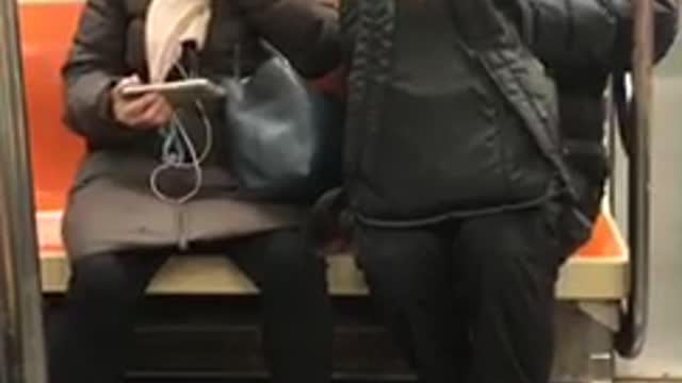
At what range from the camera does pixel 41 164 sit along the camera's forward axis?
9.29 feet

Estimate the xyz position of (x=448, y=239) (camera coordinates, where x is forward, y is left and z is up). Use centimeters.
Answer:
(232, -18, -8)

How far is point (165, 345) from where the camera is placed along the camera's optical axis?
2.78 metres

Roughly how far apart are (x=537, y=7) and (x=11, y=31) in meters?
1.36

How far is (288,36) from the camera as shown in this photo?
2496 millimetres

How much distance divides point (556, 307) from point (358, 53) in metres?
0.55

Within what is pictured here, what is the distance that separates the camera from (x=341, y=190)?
239 cm

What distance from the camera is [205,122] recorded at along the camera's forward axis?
8.28ft

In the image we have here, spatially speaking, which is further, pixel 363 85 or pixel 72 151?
pixel 72 151

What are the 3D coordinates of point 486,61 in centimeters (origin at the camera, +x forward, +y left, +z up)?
(225, -23, 21)

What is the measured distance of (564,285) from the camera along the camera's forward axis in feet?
7.88

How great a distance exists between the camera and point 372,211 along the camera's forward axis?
229cm

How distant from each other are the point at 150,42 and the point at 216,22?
0.42 feet

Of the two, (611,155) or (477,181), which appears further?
(611,155)

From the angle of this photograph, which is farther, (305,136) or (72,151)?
(72,151)

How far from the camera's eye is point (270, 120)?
238 cm

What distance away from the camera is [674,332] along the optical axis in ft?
10.3

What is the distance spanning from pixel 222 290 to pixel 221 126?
300 millimetres

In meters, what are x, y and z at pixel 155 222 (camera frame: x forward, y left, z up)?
(2.38, 0.32, -0.05)

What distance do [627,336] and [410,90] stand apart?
57 centimetres

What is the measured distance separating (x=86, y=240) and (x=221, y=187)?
0.85ft
